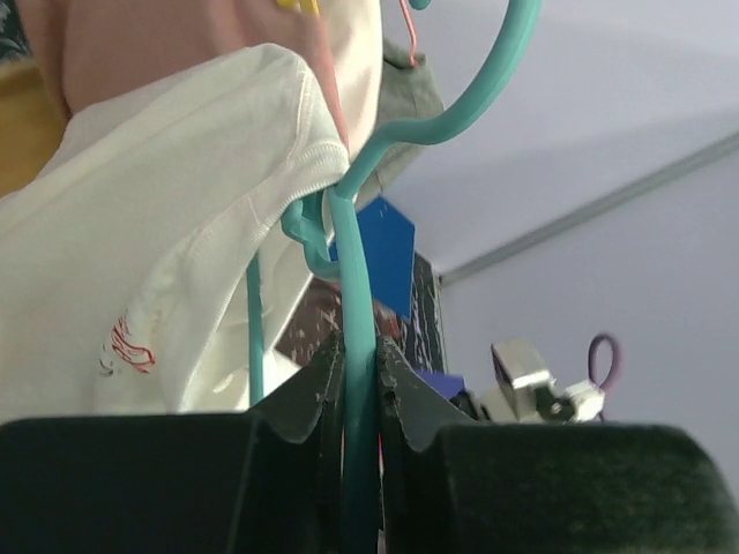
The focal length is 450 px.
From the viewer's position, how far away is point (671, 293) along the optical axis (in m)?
0.93

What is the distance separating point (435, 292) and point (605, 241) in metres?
0.45

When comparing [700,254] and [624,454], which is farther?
[700,254]

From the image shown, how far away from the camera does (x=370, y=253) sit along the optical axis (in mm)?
960

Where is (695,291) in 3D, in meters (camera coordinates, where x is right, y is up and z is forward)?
(0.656, -0.021, 0.900)

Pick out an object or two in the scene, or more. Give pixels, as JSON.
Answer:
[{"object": "clothes hanger", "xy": [356, 289]}]

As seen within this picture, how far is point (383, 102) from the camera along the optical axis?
47.5 cm

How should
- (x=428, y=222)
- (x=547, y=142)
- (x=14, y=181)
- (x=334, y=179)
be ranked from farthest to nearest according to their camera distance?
(x=428, y=222), (x=547, y=142), (x=14, y=181), (x=334, y=179)

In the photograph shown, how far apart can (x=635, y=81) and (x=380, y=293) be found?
2.100ft

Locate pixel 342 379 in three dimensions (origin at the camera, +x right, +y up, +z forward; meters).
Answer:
(-0.007, -0.023, 0.107)

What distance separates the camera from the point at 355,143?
1.173 feet

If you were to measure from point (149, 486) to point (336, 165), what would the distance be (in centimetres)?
14.6

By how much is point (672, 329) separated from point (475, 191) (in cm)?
51.2

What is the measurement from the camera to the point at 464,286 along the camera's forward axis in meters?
1.31

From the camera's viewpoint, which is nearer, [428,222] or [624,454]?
[624,454]

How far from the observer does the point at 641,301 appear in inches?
37.91

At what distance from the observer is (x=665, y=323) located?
2.992 ft

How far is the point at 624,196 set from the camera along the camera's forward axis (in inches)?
42.57
